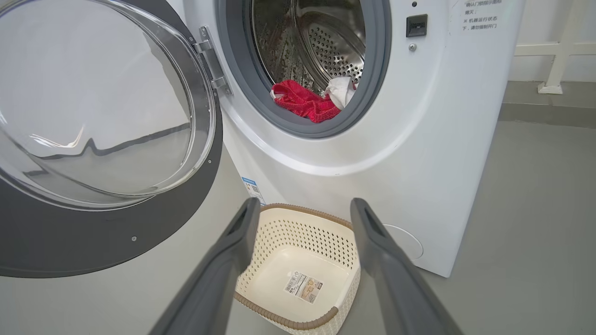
[request] Depth estimate for the spot at column 417, row 18, please. Use cm. Return JSON.
[reply] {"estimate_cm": 24.8}
[request] Is the camera more than 43 centimetres away from the spot at column 297, row 24? Return JSON.
[reply] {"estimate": true}
[request] Next, the distance between the spot at column 297, row 24 and the spot at column 528, row 226. Use cm. Return JSON.
[reply] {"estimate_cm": 83.6}
[request] Can you tell how far the spot at column 409, row 135 is from the camera? Use cm. Return JSON.
[reply] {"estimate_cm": 31.8}
